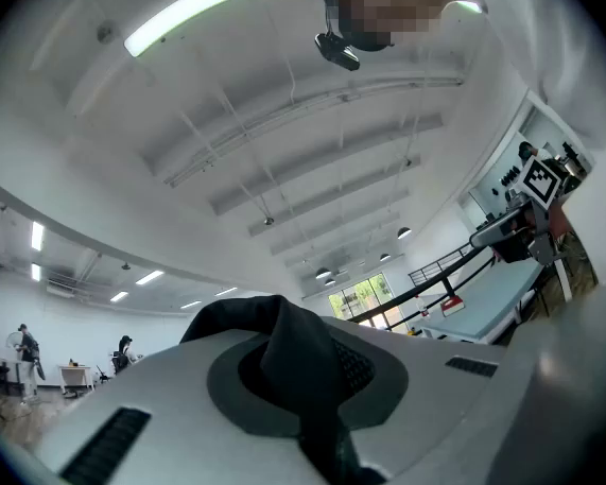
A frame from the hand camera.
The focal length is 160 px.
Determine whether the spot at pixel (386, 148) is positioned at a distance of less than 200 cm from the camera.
no
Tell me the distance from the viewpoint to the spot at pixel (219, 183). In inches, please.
97.5
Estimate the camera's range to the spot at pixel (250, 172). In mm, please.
2551
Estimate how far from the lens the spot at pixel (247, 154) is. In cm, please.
221.0
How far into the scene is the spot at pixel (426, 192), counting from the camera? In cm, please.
431.4
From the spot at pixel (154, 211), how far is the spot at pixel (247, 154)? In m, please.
1.564
